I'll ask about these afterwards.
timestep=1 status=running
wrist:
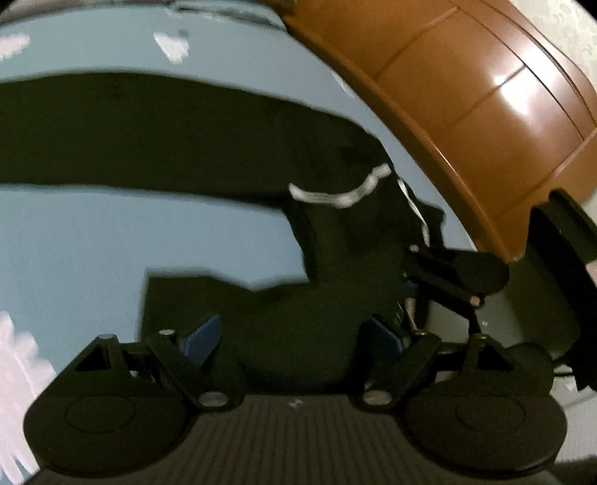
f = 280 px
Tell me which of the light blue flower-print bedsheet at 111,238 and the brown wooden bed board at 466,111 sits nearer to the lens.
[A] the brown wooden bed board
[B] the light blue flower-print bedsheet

[B]

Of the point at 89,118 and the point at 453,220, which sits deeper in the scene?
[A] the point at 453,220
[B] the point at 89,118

[A]

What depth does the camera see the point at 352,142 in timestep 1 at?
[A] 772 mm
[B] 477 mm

[B]

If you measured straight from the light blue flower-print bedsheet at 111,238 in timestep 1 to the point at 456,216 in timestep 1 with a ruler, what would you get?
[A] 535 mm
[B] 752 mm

[B]

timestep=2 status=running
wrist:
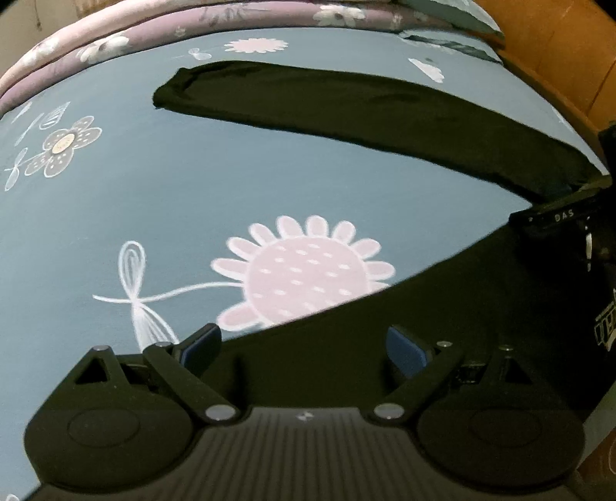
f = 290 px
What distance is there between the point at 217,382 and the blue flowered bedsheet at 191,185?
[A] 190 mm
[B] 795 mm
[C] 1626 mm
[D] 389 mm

[A]

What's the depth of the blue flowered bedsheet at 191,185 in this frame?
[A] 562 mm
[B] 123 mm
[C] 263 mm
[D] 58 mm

[C]

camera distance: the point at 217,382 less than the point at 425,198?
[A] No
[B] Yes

[B]

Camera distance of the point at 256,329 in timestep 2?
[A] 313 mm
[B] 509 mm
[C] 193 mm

[C]

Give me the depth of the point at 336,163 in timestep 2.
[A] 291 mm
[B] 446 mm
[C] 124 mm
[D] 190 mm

[A]

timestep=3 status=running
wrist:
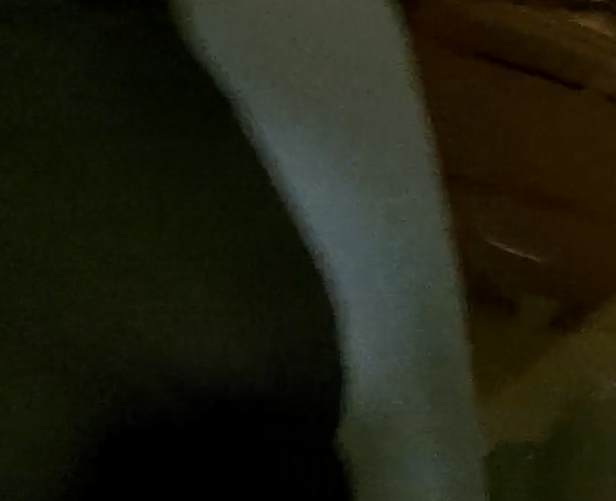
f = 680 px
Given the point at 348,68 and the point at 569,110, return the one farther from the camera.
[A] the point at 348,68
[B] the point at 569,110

[B]

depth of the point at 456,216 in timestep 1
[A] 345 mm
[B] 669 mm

[B]

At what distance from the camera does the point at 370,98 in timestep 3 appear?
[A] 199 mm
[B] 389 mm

[B]

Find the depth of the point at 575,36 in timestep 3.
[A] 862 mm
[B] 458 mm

[B]

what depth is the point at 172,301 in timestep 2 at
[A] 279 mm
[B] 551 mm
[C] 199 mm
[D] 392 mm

[C]

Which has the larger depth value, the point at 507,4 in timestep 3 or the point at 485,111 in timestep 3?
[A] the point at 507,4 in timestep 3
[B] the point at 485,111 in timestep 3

[B]

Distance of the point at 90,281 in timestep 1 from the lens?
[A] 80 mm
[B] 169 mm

[B]

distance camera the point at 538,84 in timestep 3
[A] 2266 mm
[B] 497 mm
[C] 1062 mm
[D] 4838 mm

[B]

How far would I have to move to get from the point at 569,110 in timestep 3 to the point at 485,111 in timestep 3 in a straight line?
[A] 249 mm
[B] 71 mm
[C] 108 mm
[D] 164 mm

[B]

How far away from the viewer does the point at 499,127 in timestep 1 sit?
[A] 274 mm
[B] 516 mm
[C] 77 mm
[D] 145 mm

[B]

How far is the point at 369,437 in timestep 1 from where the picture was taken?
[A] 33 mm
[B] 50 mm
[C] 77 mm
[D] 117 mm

[B]

